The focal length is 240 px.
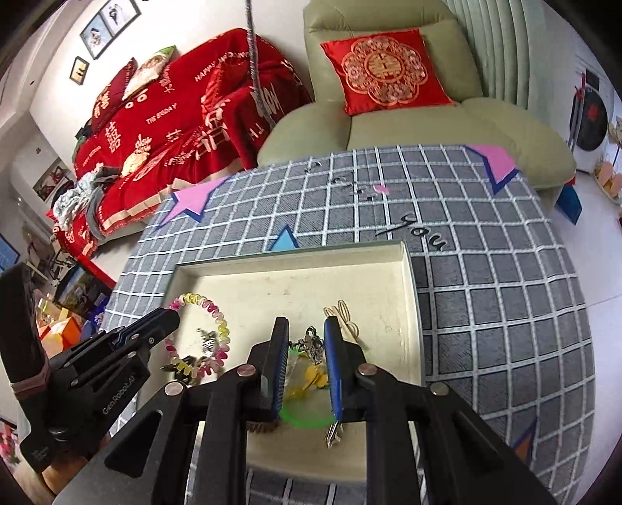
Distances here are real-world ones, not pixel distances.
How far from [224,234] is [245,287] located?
11.7 centimetres

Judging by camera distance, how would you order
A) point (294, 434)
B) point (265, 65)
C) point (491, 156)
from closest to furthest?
point (294, 434)
point (491, 156)
point (265, 65)

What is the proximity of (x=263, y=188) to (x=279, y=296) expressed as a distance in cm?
21.4

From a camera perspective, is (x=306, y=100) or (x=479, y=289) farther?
(x=306, y=100)

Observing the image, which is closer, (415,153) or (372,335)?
(372,335)

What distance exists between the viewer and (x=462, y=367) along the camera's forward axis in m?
0.163

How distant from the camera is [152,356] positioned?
0.775 feet

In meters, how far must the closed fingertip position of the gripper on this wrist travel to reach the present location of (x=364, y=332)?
0.100

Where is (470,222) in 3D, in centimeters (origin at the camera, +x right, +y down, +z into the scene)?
(20.3, -5.3, 23.9)

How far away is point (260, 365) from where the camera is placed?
82mm

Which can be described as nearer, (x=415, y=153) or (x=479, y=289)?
(x=479, y=289)

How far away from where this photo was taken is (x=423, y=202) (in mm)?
274

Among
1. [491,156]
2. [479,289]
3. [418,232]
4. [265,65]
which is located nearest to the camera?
[479,289]

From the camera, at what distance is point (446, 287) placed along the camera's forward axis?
0.209 meters

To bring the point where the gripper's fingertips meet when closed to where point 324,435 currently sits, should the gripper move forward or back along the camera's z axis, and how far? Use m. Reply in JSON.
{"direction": "forward", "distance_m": 0.038}

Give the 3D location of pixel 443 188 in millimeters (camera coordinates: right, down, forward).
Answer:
(192, -107, 278)

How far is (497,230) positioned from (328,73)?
0.922 m

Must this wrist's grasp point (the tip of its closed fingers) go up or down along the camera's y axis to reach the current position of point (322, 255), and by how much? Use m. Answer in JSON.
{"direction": "up", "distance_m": 0.047}

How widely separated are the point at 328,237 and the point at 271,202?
123mm

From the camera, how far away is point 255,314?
254 mm

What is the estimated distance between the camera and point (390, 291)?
0.737 ft

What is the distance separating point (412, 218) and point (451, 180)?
0.104 m

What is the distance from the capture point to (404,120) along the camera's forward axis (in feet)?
1.968

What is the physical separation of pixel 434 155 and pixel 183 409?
0.426m

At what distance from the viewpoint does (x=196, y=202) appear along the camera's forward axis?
0.446 metres

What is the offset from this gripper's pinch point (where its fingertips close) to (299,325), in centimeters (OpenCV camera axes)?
(-0.6, 2.3, 10.4)

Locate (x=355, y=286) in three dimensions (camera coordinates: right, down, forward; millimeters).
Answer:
(52, 21, 239)
